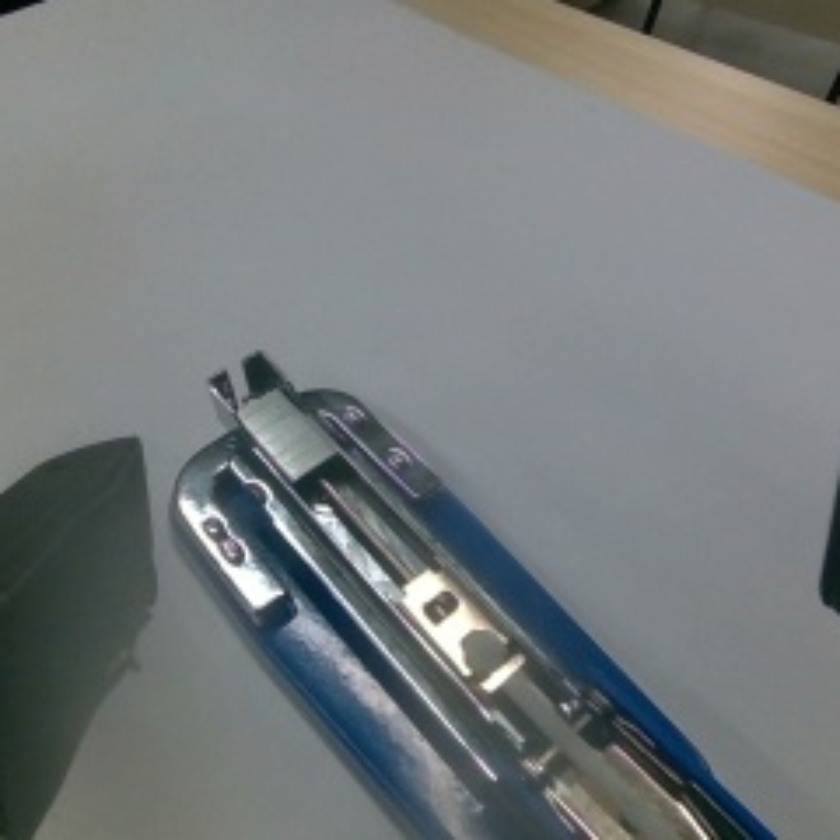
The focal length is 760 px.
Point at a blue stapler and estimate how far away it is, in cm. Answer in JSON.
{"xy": [509, 743], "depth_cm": 12.6}
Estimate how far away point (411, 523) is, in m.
0.154
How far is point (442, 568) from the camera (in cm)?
14.7
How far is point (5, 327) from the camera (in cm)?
24.2
